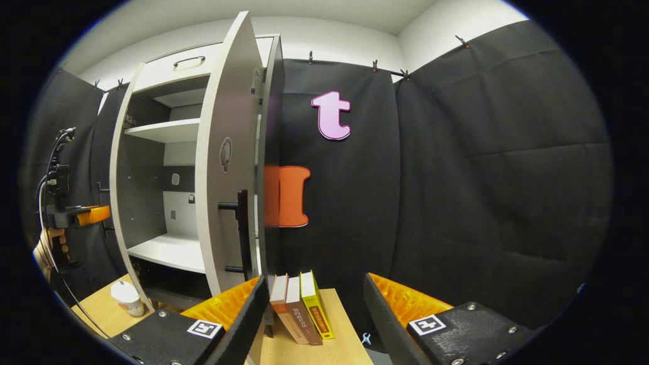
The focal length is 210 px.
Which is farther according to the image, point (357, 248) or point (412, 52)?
point (412, 52)

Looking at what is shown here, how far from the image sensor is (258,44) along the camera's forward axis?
0.190 meters

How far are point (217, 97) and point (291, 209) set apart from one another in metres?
0.331

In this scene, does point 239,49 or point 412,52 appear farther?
point 412,52

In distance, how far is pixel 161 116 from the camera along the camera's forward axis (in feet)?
0.852

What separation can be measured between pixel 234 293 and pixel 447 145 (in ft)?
1.348

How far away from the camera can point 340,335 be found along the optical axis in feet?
0.742

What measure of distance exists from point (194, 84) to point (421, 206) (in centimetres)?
47.4

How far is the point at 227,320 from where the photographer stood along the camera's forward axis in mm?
68

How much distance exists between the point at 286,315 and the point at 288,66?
0.547 meters

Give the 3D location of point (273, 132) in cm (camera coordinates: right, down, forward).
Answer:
(-6.4, -7.3, 24.3)

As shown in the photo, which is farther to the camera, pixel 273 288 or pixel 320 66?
pixel 320 66

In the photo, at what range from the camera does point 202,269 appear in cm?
18.6

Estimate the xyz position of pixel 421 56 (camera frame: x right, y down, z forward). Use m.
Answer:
(0.399, -0.574, 0.587)

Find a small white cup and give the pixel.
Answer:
[126,297]

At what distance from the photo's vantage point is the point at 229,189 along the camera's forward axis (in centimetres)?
11.7

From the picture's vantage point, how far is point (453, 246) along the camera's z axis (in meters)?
0.297

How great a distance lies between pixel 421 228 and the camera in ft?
1.248
